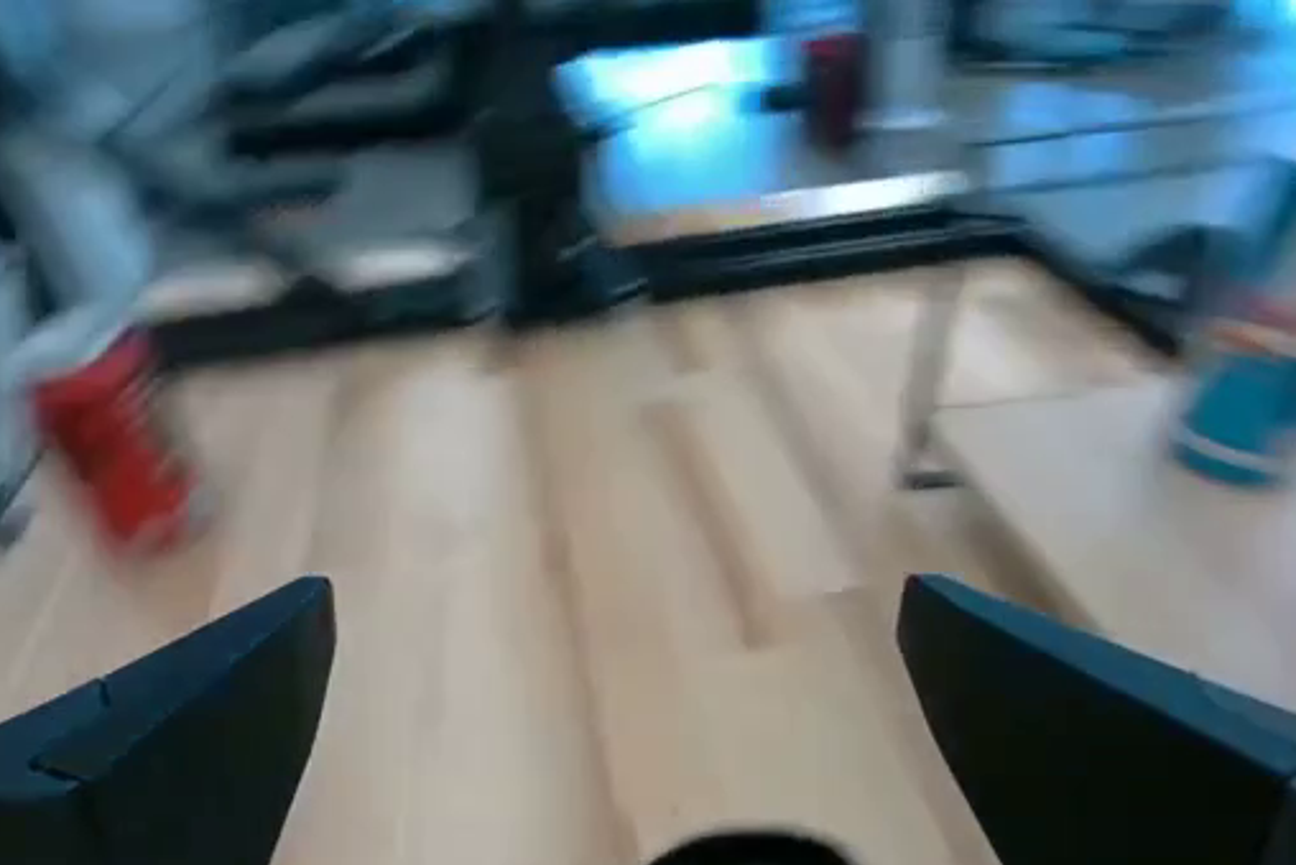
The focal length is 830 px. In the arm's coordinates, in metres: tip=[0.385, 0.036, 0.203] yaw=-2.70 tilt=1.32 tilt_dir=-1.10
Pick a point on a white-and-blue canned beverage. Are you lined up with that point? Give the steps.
White-and-blue canned beverage: pixel (1284, 343)
Spot straight below the gripper: below the picture
Error right in the picture: about 0.260 m
Error up in the picture: about 0.203 m
Picture right, in the arm's axes = (cos(yaw), sin(yaw)) = (cos(-2.70), sin(-2.70)) = (-0.904, -0.427)
Picture up, in the arm's axes = (-sin(yaw), cos(yaw)) = (0.427, -0.904)
Move = error right * picture right + error up * picture up = 0.260 * (-0.904, -0.427) + 0.203 * (0.427, -0.904) = (-0.148, -0.295) m
Target = tip + move = (0.385, 0.036) + (-0.148, -0.295) = (0.237, -0.259) m
Length of the move = sqrt((-0.148)^2 + (-0.295)^2) = 0.330 m
Lined up (within 0.02 m)? 0.330 >= 0.02, so no
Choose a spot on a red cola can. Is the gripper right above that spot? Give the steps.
Red cola can: pixel (110, 437)
Spot straight below the gripper: below the picture
Error right in the picture: about -0.242 m
Error up in the picture: about 0.258 m
Picture right, in the arm's axes = (cos(yaw), sin(yaw)) = (cos(-2.70), sin(-2.70)) = (-0.904, -0.427)
Picture up, in the arm's axes = (-sin(yaw), cos(yaw)) = (0.427, -0.904)
Move = error right * picture right + error up * picture up = -0.242 * (-0.904, -0.427) + 0.258 * (0.427, -0.904) = (0.329, -0.130) m
Target = tip + move = (0.385, 0.036) + (0.329, -0.130) = (0.714, -0.094) m
Length of the move = sqrt(0.329^2 + (-0.130)^2) = 0.354 m
Lined up (within 0.02 m)? 0.354 >= 0.02, so no
